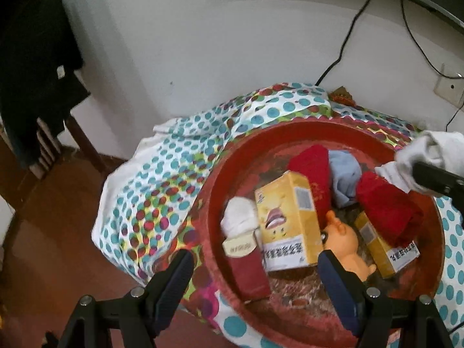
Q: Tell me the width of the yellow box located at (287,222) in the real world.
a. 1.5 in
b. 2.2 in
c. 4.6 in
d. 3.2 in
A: b
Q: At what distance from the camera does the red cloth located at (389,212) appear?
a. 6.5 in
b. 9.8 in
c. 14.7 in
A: a
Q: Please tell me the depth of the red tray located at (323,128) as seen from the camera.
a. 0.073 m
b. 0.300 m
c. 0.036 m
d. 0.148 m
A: b
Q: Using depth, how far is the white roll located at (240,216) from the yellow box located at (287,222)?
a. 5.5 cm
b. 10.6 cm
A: a
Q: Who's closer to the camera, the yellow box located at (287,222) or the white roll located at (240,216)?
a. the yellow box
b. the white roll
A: a
